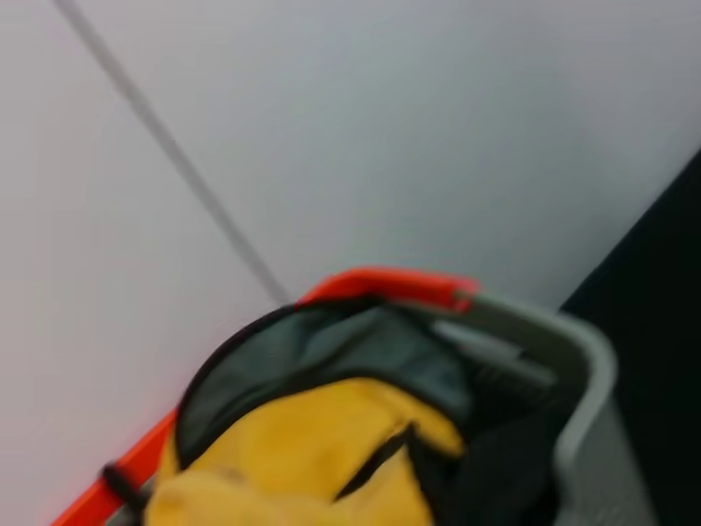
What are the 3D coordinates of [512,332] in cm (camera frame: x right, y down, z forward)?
(10.5, 4.1, 41.5)

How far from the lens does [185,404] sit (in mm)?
493

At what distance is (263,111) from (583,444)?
1.118 ft

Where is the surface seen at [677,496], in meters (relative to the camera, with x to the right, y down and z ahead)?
(0.242, 0.168, 0.488)

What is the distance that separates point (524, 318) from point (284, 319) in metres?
0.189

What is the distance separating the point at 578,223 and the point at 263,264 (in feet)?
1.185

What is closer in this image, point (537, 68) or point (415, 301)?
point (415, 301)

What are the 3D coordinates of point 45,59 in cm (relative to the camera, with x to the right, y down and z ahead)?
(-19.4, -13.5, 44.0)

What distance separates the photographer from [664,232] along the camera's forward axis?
713mm

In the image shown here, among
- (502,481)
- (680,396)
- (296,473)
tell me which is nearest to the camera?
(502,481)

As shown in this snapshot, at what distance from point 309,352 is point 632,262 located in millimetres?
392

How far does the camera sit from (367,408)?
45.8 centimetres

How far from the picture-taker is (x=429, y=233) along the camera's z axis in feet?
2.045

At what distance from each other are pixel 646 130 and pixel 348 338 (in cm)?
45.7

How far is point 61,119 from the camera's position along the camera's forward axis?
0.453 metres

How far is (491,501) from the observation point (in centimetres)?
31.4

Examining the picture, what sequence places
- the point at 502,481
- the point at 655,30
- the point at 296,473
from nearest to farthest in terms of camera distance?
1. the point at 502,481
2. the point at 296,473
3. the point at 655,30

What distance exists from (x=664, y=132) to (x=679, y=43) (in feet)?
0.317

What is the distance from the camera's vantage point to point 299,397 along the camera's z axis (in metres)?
0.480

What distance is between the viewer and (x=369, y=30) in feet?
1.817

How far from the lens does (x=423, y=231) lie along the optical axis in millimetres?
619

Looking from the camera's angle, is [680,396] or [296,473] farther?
[680,396]

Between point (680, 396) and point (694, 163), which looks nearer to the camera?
point (680, 396)
